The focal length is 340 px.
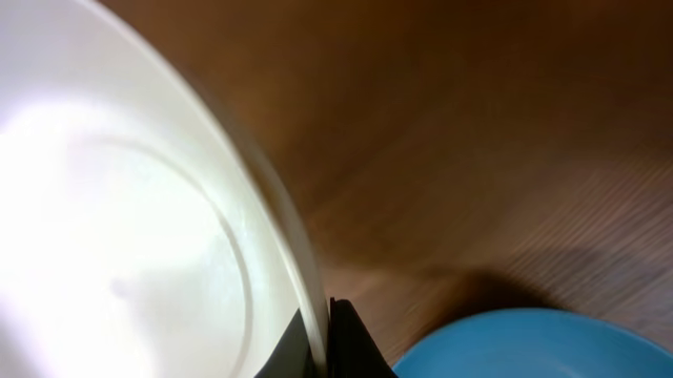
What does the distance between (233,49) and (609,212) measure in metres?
0.266

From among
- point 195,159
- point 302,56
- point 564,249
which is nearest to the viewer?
point 195,159

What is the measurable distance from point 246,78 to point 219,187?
0.510 feet

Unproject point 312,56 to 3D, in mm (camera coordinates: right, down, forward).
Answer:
(-14, -91, 236)

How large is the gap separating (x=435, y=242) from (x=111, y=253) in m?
0.175

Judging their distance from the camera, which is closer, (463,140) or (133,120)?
(133,120)

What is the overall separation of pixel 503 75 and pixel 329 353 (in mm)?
202

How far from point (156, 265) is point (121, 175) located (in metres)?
0.035

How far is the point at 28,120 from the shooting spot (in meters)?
0.125

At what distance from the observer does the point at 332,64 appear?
9.16 inches

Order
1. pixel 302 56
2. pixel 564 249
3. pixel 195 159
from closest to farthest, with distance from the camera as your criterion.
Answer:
1. pixel 195 159
2. pixel 564 249
3. pixel 302 56

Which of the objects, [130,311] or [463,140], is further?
[463,140]

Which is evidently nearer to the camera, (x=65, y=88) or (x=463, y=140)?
(x=65, y=88)

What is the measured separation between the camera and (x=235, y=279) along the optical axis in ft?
0.402

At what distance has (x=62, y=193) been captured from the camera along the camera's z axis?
0.129m

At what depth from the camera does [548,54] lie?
0.203m

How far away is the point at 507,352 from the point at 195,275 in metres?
0.188

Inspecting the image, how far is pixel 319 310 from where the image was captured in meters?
0.080

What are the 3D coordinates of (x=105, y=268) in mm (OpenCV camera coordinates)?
(-89, 32, 132)

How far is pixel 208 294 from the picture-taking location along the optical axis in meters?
0.126

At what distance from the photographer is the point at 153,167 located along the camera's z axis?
0.397 ft

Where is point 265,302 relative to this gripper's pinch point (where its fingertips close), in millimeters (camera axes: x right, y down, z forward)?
(-24, 6, 25)

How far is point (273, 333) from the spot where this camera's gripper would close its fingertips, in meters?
0.037

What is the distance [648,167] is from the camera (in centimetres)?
19.1

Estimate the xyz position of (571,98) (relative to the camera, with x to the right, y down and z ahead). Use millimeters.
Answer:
(141, -53, 200)

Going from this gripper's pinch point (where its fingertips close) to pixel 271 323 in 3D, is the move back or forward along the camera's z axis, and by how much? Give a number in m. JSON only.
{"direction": "forward", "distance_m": 0.026}

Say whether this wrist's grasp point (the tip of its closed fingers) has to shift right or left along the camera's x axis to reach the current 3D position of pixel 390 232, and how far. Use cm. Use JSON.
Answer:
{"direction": "right", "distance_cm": 3.8}
